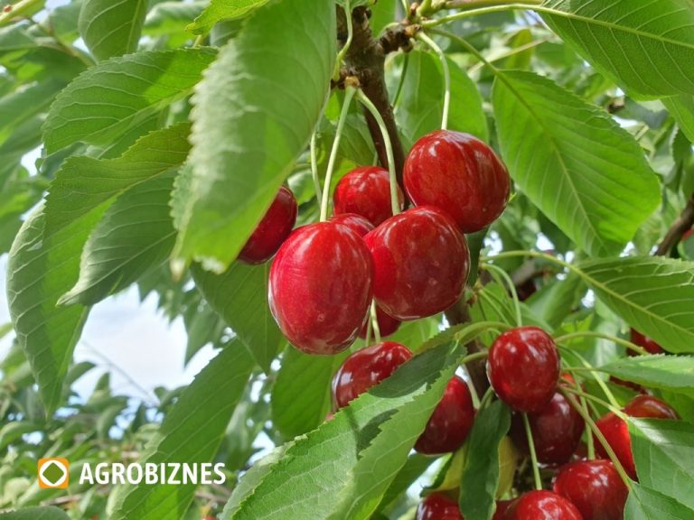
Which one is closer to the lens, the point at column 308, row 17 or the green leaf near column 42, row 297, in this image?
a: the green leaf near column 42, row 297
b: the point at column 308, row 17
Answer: b
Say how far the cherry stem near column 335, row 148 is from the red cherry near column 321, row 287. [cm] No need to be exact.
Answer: 4cm
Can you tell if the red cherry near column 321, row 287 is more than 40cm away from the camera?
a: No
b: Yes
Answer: a
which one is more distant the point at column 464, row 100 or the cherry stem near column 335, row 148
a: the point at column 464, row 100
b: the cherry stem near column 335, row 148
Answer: a
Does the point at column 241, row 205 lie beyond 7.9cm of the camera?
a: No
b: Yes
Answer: b
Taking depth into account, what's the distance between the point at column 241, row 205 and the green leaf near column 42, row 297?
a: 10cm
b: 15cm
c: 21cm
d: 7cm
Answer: b
